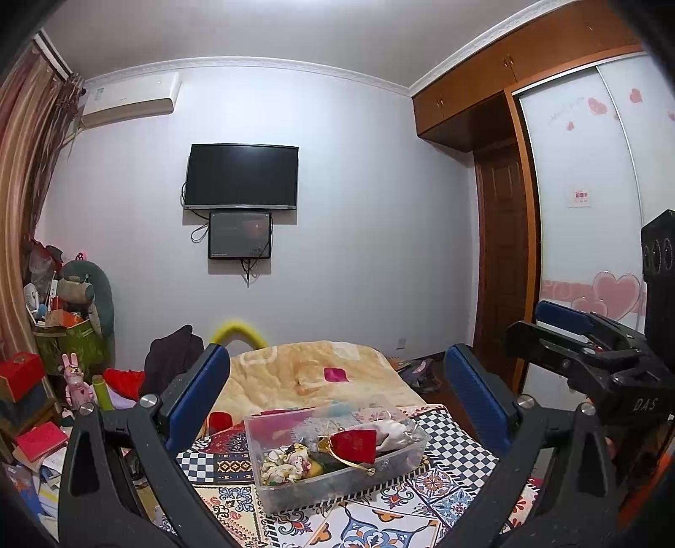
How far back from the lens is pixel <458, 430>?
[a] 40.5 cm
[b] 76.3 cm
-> a
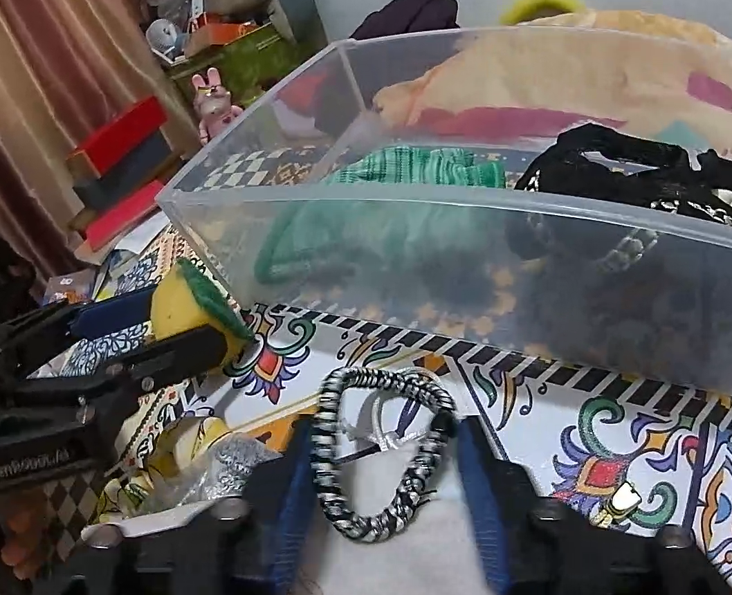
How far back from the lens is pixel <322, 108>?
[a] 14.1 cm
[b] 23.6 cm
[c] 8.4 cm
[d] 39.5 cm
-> b
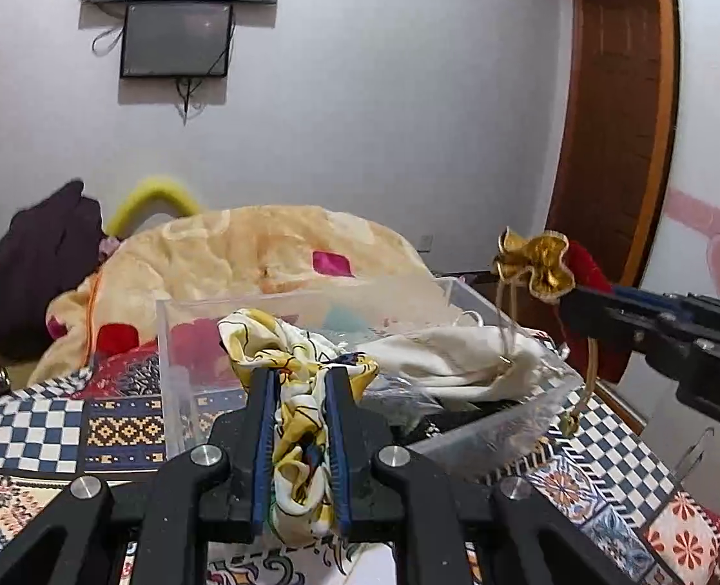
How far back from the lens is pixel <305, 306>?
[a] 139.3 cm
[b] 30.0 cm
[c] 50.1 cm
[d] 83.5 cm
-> b
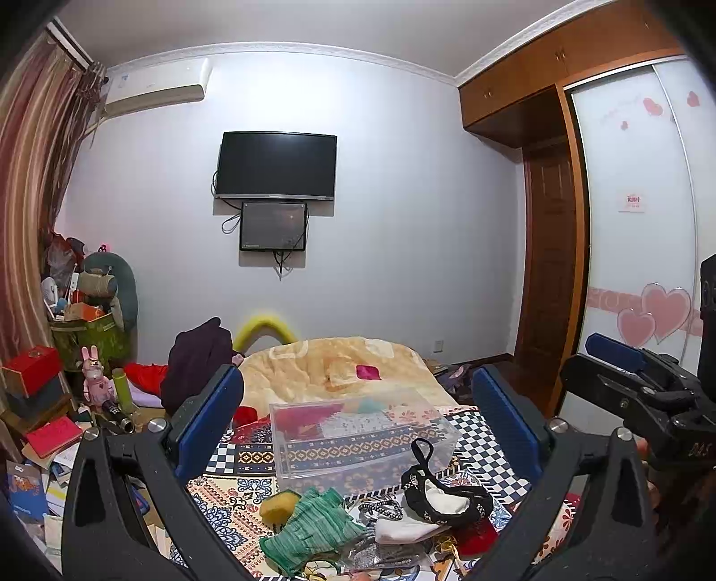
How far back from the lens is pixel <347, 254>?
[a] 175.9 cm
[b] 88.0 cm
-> a
